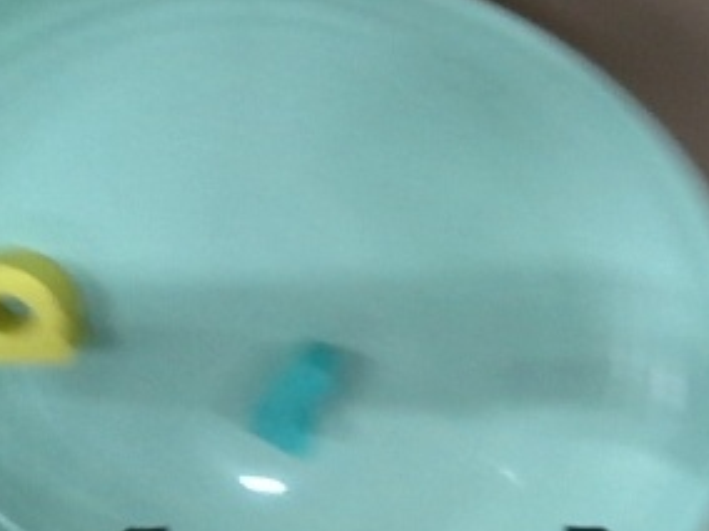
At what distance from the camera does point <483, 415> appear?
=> 8.6 inches
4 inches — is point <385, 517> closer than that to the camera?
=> no
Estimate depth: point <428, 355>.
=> 8.4 inches
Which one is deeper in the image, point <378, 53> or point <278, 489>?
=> point <278, 489>
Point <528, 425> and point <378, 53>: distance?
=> 3.7 inches
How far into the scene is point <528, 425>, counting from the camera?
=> 8.6 inches
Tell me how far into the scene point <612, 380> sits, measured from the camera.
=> 8.2 inches
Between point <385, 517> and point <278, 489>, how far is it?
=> 1.1 inches
